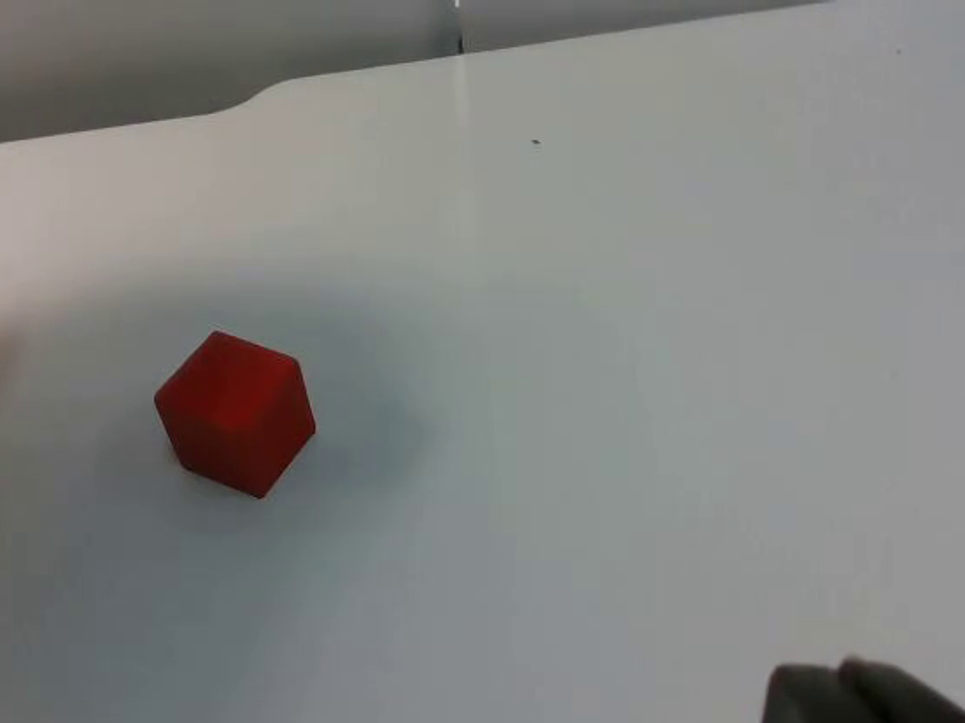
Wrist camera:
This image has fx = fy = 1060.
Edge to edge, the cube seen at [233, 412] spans 6.8 centimeters.
